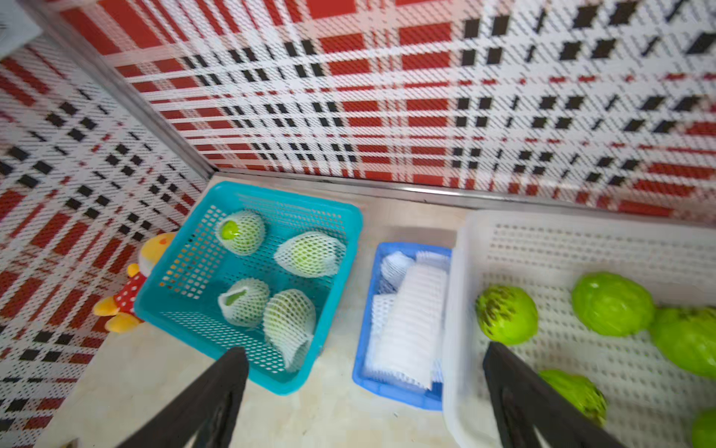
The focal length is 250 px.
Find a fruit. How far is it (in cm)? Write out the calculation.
Location: (612, 305)
Edges: (598, 333), (625, 278)
Apparent size = √((625 − 598)² + (333 − 278)²) = 61 px
Physical size ≈ 7.0 cm
Distance from the camera = focal length × physical size / apparent size = 250 × 7.0 / 61 = 28.7 cm
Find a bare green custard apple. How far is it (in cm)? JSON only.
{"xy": [575, 388], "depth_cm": 26.7}
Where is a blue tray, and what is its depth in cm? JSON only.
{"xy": [197, 269], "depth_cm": 50.4}
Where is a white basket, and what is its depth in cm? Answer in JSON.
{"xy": [530, 251], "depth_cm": 37.1}
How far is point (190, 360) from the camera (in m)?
0.46
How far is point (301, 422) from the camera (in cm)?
37.5
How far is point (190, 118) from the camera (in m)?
0.59
